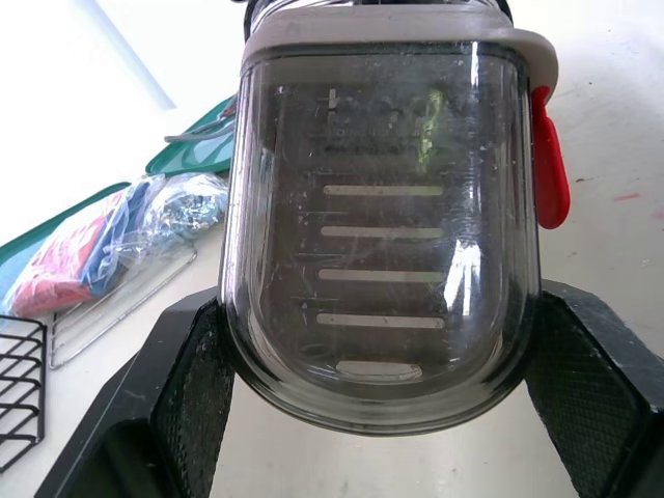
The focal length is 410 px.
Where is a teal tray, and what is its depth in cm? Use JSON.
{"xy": [197, 151], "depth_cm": 53.8}
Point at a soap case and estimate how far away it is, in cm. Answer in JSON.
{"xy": [379, 239], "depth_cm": 7.9}
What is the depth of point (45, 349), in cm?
37.3
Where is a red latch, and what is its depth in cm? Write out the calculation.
Location: (549, 156)
Edge pixels: (545, 86), (555, 228)
Size in pixels = √((555 - 545)² + (228 - 86)²) = 142 px
Actual size ≈ 3.0 cm
Depth = focal length · actual size / size in pixels = 410 · 3.0 / 142 = 8.7 cm
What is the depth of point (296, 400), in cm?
7.9
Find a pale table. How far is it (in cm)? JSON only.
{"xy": [612, 92], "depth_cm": 26.6}
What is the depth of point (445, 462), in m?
0.16
